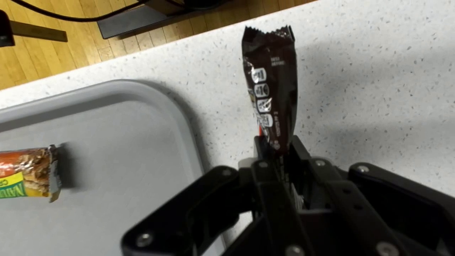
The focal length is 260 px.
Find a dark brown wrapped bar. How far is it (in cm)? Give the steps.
Location: (272, 81)
Edge pixels: (267, 32), (277, 165)
Span in the image = sqrt((277 - 267)**2 + (165 - 32)**2) = 133 px
Real span ~ 7.2 cm
Depth = focal length * real span / span in the image = 260 * 7.2 / 133 = 14.1 cm
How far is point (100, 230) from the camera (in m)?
0.271
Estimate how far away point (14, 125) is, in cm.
24.2
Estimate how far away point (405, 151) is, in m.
0.237
